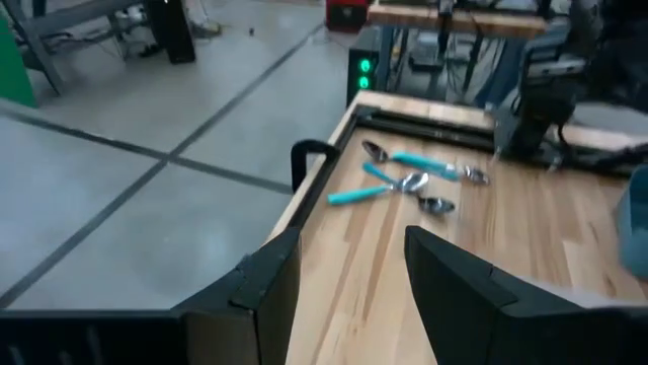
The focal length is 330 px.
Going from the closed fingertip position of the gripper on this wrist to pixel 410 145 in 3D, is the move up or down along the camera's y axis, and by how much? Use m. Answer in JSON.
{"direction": "up", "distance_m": 0.106}

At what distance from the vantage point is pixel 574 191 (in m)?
0.61

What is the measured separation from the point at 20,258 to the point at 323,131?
179.6cm

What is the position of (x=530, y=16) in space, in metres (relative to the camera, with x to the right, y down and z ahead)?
(0.936, -0.771, 1.487)

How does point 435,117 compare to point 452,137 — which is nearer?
point 452,137

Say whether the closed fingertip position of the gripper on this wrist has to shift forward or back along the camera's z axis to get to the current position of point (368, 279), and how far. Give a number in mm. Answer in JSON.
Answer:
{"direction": "forward", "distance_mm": 371}

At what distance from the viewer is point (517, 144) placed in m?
0.67

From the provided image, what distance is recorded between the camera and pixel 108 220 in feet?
5.67

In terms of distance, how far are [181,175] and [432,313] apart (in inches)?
83.32

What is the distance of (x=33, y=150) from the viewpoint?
2191 mm

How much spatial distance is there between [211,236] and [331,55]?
2.40 m

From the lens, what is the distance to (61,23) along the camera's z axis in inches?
107.81

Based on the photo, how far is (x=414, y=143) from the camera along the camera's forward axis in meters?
0.73

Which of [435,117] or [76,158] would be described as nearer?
[435,117]

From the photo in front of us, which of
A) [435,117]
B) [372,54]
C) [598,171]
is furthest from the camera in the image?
[372,54]

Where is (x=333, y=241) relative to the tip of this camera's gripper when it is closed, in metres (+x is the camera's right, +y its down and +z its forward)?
(0.002, 0.072, 0.420)

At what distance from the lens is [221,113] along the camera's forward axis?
254.9cm

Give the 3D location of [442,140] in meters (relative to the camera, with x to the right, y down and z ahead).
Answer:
(0.258, -0.099, 0.724)

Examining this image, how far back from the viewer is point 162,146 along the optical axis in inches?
87.46

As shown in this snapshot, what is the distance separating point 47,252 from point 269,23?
3484 millimetres

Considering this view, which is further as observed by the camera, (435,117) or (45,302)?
(45,302)

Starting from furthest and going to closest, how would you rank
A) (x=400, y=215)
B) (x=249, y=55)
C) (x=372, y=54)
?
(x=249, y=55) → (x=372, y=54) → (x=400, y=215)

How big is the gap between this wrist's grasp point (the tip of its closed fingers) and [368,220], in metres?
0.46

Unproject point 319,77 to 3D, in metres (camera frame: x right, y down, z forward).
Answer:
(-0.060, -0.974, 2.971)

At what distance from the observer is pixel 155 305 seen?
1372mm

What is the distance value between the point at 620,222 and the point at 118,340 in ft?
2.38

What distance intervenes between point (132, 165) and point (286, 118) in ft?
3.56
